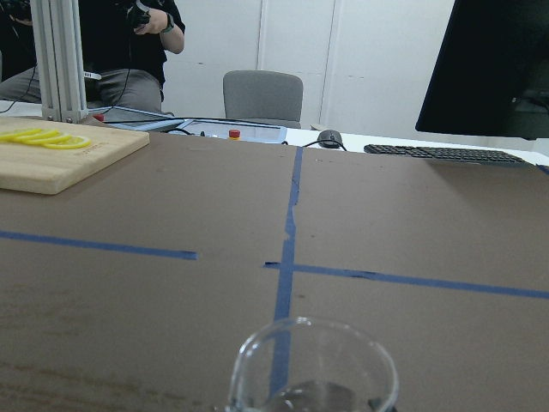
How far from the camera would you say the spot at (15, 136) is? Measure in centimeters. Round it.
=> 49
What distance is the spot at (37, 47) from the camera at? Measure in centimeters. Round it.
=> 62
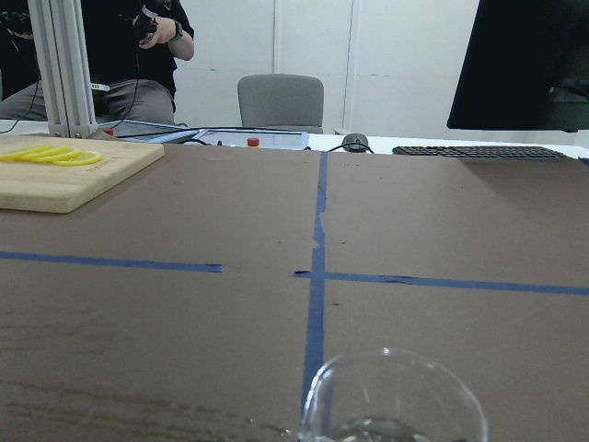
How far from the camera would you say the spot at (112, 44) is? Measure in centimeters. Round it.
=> 153
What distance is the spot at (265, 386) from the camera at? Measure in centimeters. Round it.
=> 21
